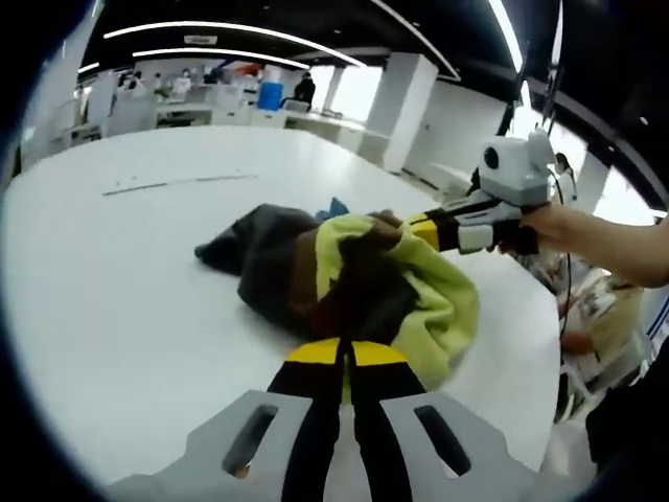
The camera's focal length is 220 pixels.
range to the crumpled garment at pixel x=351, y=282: 12.3 cm.
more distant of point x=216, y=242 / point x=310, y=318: Point x=216, y=242.
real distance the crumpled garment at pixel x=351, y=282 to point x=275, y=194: 24.2 cm.
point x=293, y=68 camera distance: 491.6 cm.
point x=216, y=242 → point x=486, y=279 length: 36.2 cm.
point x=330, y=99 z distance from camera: 525.1 cm.
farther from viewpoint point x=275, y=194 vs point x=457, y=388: Point x=275, y=194.
